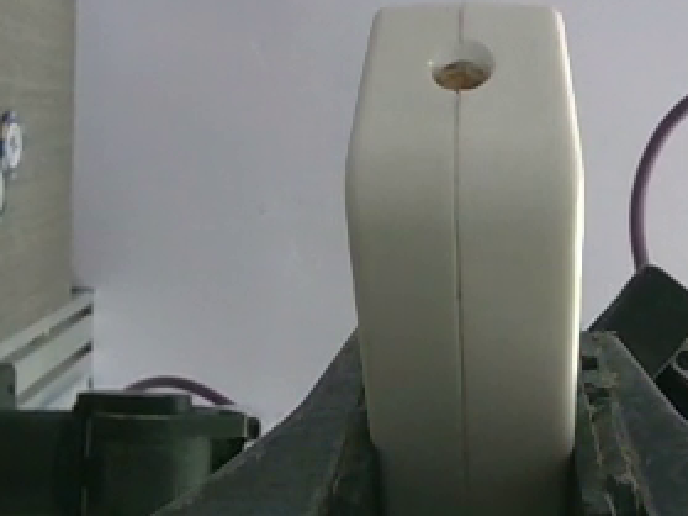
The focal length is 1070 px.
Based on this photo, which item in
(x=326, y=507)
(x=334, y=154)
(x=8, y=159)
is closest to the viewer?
(x=326, y=507)

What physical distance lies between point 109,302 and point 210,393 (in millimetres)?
107

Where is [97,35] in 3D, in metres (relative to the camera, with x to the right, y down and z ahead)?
(-0.185, -0.171, 0.850)

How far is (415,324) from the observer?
0.309 feet

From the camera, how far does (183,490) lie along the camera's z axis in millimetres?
540

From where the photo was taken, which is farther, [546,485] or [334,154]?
[334,154]

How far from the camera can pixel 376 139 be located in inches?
3.52

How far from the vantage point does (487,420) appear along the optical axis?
100 millimetres

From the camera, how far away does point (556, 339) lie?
0.308 ft

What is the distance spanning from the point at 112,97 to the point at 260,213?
0.143m

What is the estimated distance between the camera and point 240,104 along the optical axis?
2.811 feet

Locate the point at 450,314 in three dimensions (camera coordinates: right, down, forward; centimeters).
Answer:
(0.9, 0.5, 9.3)

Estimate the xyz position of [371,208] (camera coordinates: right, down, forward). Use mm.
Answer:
(2, -4, 88)

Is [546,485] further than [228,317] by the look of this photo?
No

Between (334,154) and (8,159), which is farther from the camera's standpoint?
(334,154)

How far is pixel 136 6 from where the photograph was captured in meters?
0.847

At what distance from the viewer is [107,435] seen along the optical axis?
54.1cm

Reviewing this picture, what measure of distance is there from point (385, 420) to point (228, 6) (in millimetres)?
780

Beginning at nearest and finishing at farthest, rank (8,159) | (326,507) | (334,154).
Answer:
(326,507) < (8,159) < (334,154)

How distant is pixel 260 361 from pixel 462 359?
0.798 meters

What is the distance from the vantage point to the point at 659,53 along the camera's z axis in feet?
2.768

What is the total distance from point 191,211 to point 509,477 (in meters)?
0.780

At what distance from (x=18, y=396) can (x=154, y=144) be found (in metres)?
0.233
